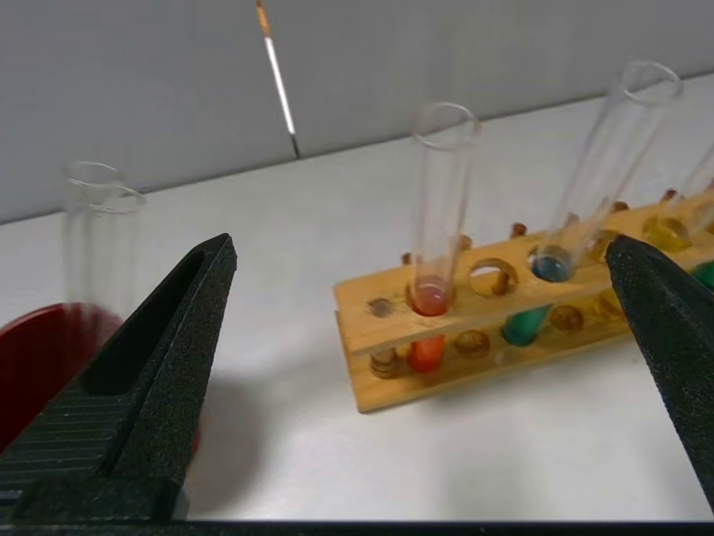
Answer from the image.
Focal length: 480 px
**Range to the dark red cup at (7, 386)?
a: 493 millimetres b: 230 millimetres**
b

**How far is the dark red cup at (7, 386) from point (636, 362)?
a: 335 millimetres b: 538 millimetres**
a

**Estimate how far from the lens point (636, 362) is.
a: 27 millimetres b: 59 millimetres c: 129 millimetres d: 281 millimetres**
d

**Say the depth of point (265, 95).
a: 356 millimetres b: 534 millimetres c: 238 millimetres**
a

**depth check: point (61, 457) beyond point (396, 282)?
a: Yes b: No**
b

